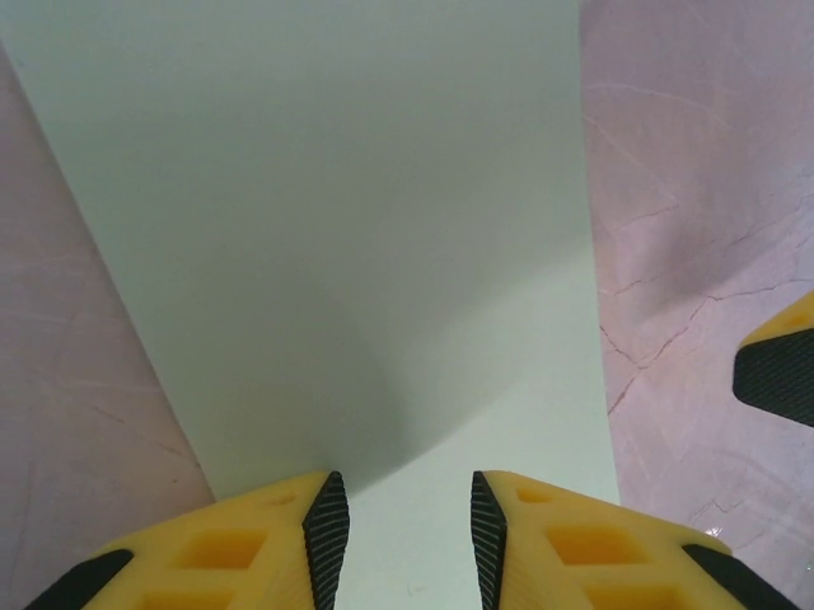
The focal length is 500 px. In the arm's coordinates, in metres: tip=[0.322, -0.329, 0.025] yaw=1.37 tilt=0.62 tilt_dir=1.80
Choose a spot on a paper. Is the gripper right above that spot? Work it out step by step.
Paper: pixel (332, 197)
Spot straight below the gripper: (384, 478)
Gap right in the image ≈ -0.010 m
Gap up in the image ≈ 0.054 m
Image right, in the arm's axes = (cos(yaw), sin(yaw)) = (cos(1.37), sin(1.37)) = (0.199, 0.980)
Image up, in the arm's axes = (-sin(yaw), cos(yaw)) = (-0.980, 0.199)
Move = gap right × image right + gap up × image up = -0.010 × (0.199, 0.980) + 0.054 × (-0.980, 0.199) = (-0.055, 0.001) m
New position = tip + move = (0.322, -0.329) + (-0.055, 0.001) = (0.267, -0.328) m
Distance to move = √((-0.055)² + 0.001²) = 0.055 m
Lined up (within 0.02 m)? 0.055 ≥ 0.02, so no
